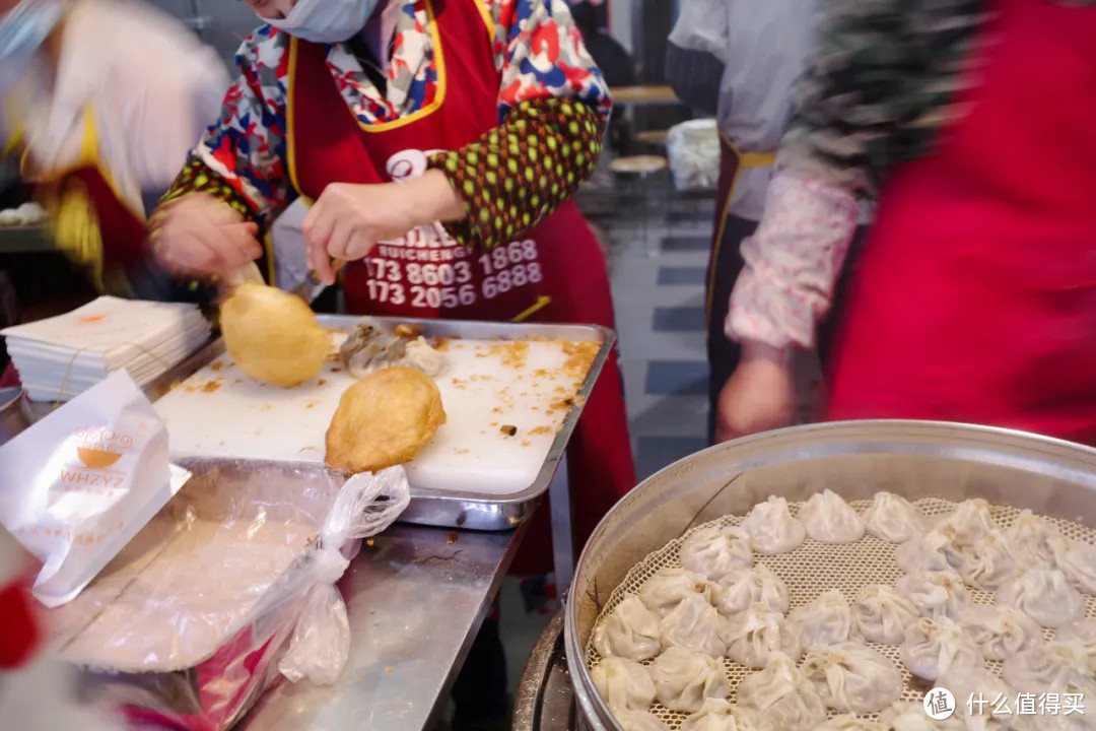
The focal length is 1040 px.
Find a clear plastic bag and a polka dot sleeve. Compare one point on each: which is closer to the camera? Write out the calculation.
Clear plastic bag: at (694, 154), depth ≈ 317.7 cm
Polka dot sleeve: at (522, 170), depth ≈ 108.4 cm
Depths: 108.4 < 317.7
Closer: polka dot sleeve
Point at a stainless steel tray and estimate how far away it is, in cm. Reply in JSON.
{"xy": [457, 502], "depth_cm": 86.2}
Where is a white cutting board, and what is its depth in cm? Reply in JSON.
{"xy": [454, 446], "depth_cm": 96.4}
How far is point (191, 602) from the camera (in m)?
0.78
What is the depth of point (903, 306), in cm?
92.3
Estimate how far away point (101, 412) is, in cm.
81.9
